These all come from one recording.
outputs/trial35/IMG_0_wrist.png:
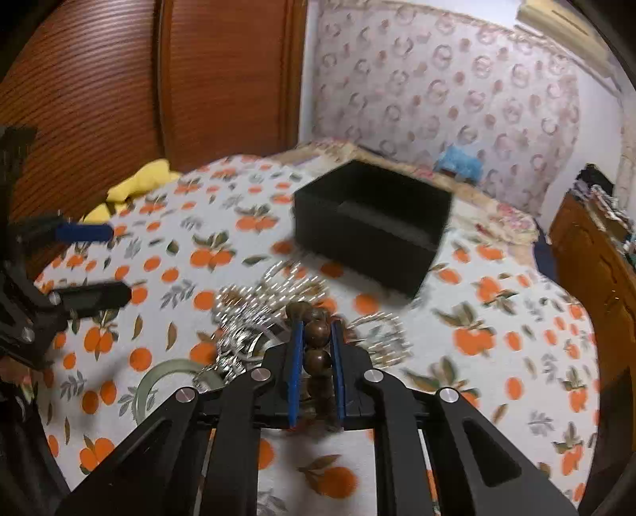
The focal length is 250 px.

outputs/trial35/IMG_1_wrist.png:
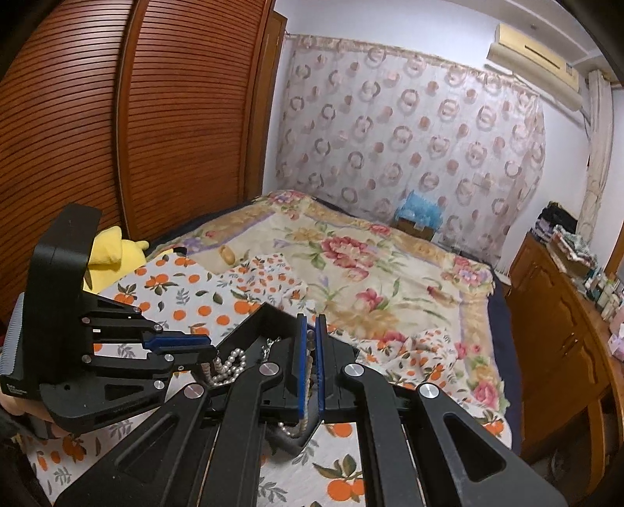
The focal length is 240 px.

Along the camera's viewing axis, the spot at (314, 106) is one hundred seventy-eight centimetres out.
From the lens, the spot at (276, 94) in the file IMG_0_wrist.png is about one hundred four centimetres away.
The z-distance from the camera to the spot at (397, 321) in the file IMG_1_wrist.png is seventy-five centimetres.
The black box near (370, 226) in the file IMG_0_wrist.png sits eighteen centimetres from the camera.
